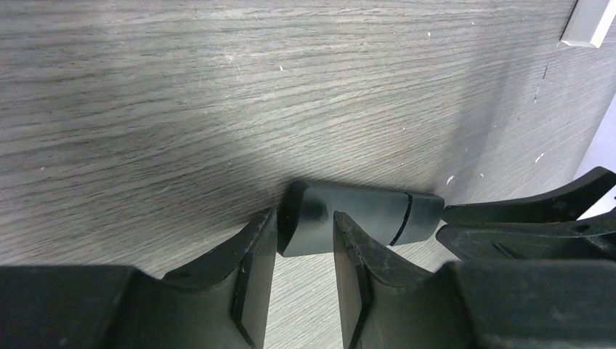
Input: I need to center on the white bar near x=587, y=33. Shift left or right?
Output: Right!
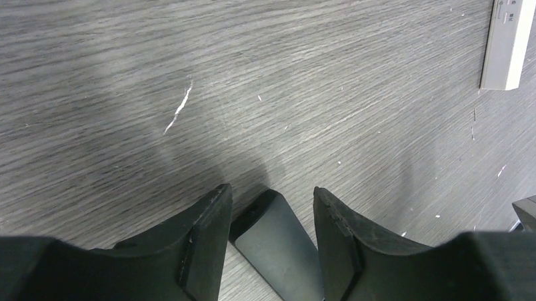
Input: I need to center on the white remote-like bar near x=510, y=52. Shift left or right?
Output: Right!
